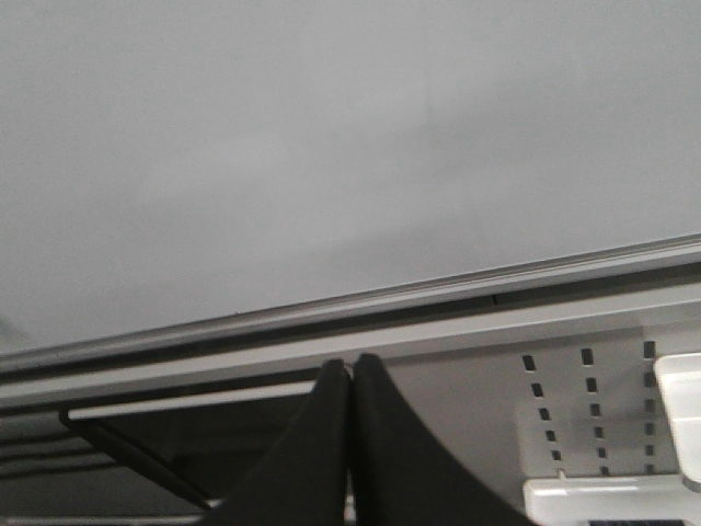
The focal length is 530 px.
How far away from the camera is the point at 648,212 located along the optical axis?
0.29 m

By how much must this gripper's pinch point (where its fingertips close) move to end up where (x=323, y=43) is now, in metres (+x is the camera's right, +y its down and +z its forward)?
(-0.014, -0.123, 0.118)

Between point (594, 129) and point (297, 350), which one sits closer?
point (594, 129)

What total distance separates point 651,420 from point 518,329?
0.19 meters

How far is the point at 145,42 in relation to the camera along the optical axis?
0.24 m

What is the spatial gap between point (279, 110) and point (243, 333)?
0.657ft

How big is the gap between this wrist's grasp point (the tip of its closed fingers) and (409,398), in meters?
0.36

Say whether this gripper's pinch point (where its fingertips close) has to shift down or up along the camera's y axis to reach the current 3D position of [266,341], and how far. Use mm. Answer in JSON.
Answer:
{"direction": "down", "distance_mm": 39}

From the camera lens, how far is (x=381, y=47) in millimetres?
236

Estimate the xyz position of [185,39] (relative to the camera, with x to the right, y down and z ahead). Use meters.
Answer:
(-0.075, -0.094, 0.239)

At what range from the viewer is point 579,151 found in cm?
26.5

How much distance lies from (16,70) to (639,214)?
32.1 cm

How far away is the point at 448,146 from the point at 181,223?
0.16 m

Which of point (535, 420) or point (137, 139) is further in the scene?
point (535, 420)

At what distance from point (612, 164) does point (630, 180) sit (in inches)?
0.58

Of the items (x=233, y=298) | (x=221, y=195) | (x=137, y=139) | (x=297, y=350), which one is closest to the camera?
(x=137, y=139)

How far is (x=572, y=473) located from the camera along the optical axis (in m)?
0.55

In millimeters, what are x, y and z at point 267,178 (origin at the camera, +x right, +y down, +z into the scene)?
(-47, -40, 289)

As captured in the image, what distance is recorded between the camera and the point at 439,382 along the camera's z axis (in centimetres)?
43.7

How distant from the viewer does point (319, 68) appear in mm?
243

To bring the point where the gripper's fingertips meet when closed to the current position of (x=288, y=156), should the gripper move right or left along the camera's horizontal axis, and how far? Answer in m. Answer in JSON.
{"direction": "left", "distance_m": 0.035}

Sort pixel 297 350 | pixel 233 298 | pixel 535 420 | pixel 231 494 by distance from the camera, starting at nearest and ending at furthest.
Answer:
1. pixel 231 494
2. pixel 233 298
3. pixel 297 350
4. pixel 535 420

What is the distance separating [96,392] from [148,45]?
34.9 centimetres

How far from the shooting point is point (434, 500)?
6.6 cm

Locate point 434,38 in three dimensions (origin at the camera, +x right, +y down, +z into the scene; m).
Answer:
(0.034, -0.092, 0.234)

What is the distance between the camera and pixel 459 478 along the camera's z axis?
7.1 centimetres

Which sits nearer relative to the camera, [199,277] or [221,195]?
[221,195]
